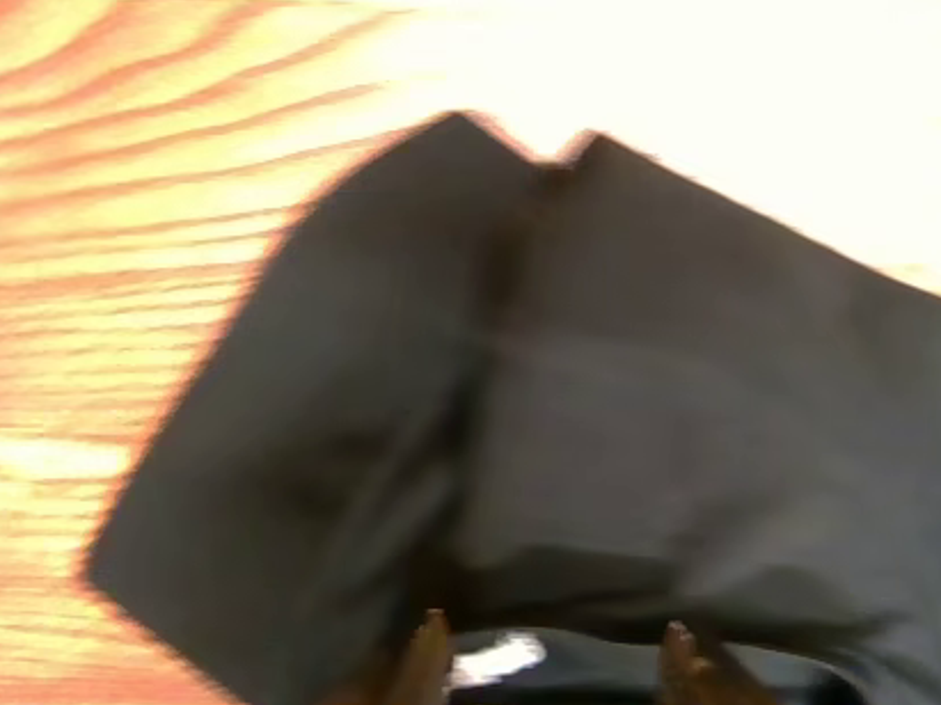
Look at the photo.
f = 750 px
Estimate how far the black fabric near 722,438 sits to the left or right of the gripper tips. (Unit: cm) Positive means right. 3.9
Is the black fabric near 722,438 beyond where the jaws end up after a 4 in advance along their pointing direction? no
